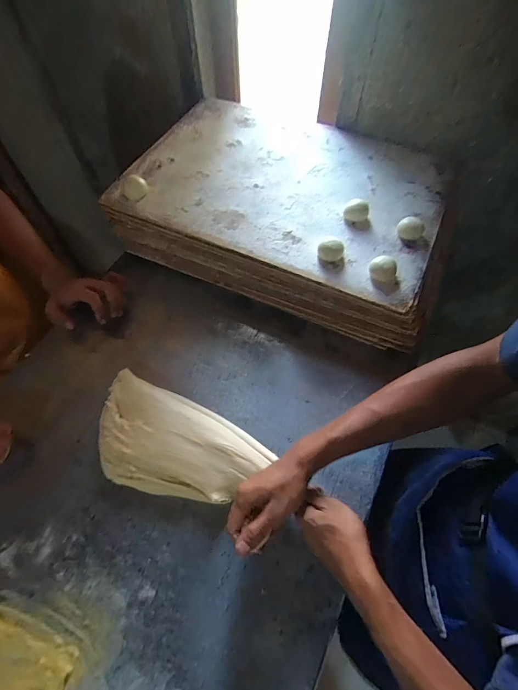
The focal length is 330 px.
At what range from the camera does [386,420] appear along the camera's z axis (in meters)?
0.41

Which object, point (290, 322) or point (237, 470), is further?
point (290, 322)

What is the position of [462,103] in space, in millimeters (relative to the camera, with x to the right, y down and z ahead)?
(426, -506, 697)

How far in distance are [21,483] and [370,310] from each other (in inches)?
23.42

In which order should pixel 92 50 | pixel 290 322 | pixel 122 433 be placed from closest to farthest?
pixel 122 433 < pixel 290 322 < pixel 92 50

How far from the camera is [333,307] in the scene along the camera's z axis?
0.58 meters

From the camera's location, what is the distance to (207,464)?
471 millimetres

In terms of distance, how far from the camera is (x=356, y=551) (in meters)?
0.35

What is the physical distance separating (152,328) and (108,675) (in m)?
0.48

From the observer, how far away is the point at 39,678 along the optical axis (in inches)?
15.17

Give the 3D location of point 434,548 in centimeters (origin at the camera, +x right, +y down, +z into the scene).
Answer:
(20.9, 24.2, 39.7)

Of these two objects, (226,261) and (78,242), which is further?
(78,242)

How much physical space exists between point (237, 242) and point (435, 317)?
721mm

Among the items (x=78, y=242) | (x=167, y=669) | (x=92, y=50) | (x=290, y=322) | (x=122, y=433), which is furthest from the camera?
(x=78, y=242)

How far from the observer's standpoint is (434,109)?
27.54 inches

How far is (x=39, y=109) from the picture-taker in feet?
3.89

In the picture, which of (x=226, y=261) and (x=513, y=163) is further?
(x=513, y=163)

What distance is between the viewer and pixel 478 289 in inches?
35.94

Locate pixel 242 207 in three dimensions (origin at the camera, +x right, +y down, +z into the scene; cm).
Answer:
(-3.1, -26.2, 63.5)

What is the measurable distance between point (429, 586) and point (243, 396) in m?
0.34

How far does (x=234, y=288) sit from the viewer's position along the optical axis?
2.111 feet

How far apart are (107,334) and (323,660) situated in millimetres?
581

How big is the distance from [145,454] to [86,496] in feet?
0.35
